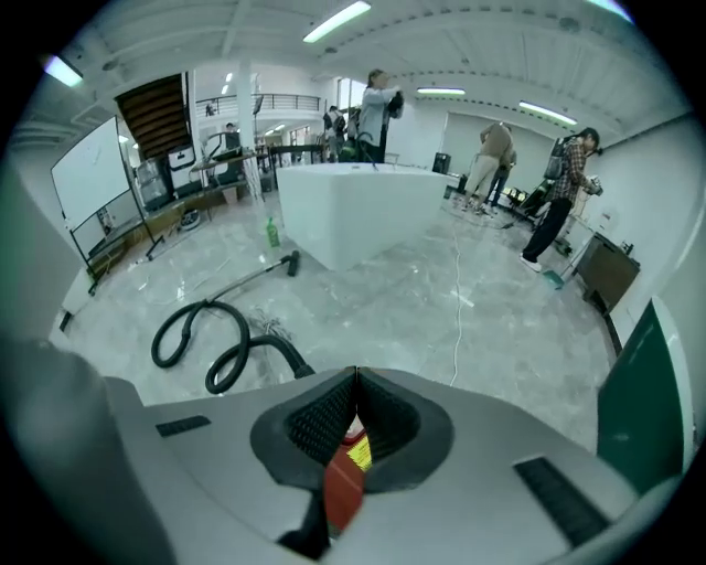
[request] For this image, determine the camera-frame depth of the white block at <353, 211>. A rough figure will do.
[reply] Approximately 88 cm.
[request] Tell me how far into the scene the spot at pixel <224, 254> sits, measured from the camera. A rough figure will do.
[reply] Its depth is about 124 cm.
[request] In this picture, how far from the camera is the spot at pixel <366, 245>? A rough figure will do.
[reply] Around 112 cm.
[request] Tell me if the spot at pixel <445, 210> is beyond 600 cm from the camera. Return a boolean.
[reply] False
